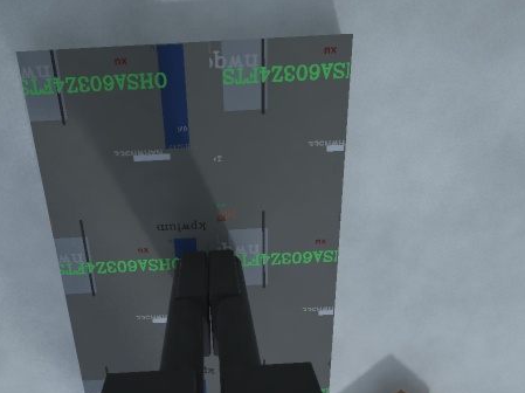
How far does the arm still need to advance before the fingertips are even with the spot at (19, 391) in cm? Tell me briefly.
1.8 cm ahead.
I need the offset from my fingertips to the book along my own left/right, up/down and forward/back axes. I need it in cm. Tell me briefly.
Head 0.6 cm to the left, 4.2 cm up and 0.3 cm forward.
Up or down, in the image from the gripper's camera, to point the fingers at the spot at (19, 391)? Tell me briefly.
Down, in its own frame.
